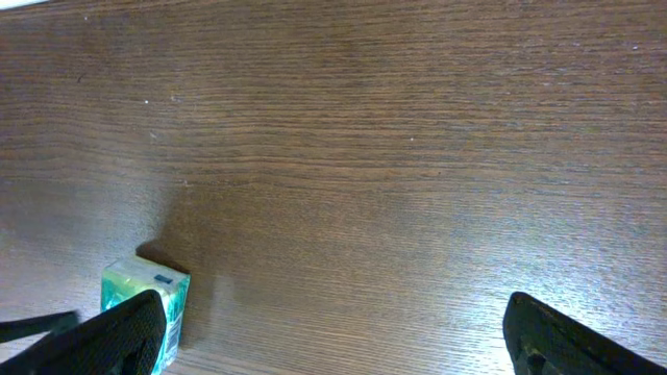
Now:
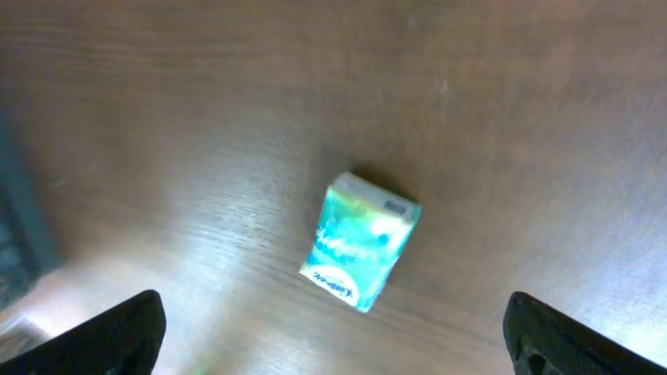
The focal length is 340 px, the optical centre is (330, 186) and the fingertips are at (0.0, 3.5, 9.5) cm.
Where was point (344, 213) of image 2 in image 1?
[115, 290]
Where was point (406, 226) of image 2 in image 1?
[171, 295]
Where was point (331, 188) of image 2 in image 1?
[105, 270]
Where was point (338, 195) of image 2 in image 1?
[109, 276]
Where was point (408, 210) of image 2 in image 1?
[175, 281]
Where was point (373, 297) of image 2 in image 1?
[168, 361]
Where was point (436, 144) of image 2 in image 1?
[190, 223]
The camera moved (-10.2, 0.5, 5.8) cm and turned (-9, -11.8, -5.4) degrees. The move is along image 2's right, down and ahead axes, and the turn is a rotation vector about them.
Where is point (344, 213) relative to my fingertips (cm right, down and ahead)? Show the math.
In image 1: (115, 290)
Lens distortion: small
Without the rotation = (115, 290) rotated by (9, 11.8, 5.4) degrees = (202, 212)
Shift in x = 202 - 344 = -142 px
Pixels from centre = 202 - 330 = -128 px
Depth = (focal length · move right - pixels from centre · move ahead) / shift = (340 · (-10.2) - (-128) · 5.8) / (-142) = (-3468 - (-742.4)) / (-142) = -2725.6 / (-142) = 19.2 cm
Right of the camera = (x - centre x) · depth / focal length = (344 - 330) · 19.2 / 340 = 0.8 cm
Down from the camera = (y - centre y) · depth / focal length = (213 - 186) · 19.2 / 340 = 1.5 cm
From the fingertips = (right, down, depth) - fingertips = (0.8, 1.5, 19.2) - (0.0, 3.5, 9.5) = (0.8, -2.0, 9.7) cm
Between the fingers? no
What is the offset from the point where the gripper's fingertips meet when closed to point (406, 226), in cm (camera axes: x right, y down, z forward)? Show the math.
In image 1: (171, 295)
Lens distortion: small
Without the rotation = (171, 295) rotated by (9, 11.8, 5.4) degrees = (247, 222)
Shift in x = 247 - 406 = -159 px
Pixels from centre = 247 - 330 = -83 px
Depth = (focal length · move right - pixels from centre · move ahead) / shift = (340 · (-10.2) - (-83) · 5.8) / (-159) = (-3468 - (-481.4)) / (-159) = -2986.6 / (-159) = 18.8 cm
Right of the camera = (x - centre x) · depth / focal length = (406 - 330) · 18.8 / 340 = 4.2 cm
Down from the camera = (y - centre y) · depth / focal length = (226 - 186) · 18.8 / 340 = 2.2 cm
From the fingertips = (right, down, depth) - fingertips = (4.2, 2.2, 18.8) - (0.0, 3.5, 9.5) = (4.2, -1.3, 9.3) cm
Between the fingers? no
